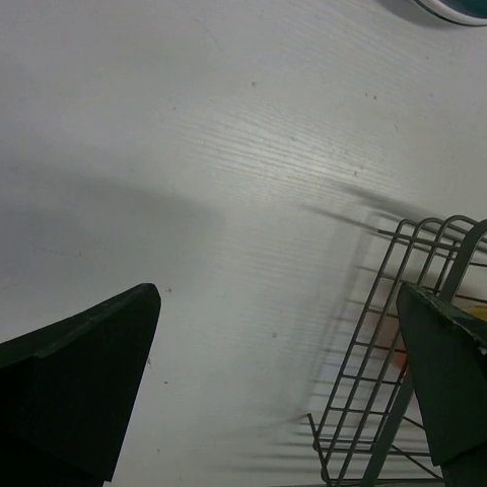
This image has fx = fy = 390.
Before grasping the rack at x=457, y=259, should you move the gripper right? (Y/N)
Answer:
Y.
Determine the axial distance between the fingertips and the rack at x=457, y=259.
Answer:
About 5.5cm.
